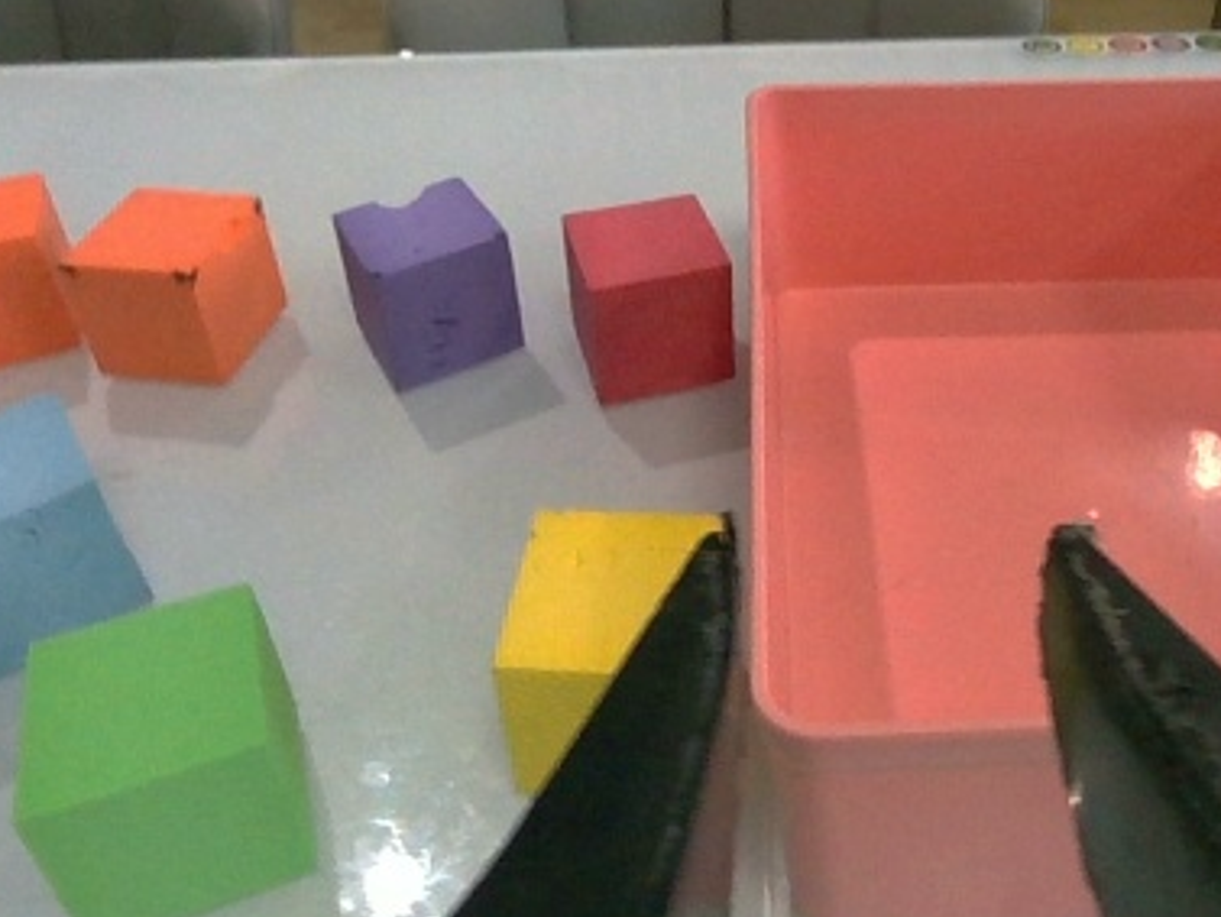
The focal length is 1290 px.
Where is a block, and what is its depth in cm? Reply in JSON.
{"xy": [160, 801], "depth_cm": 33.5}
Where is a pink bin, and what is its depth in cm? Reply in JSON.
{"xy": [1161, 309], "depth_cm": 59.0}
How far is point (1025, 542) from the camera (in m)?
0.476
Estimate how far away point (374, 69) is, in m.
0.826
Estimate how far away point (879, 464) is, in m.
0.513
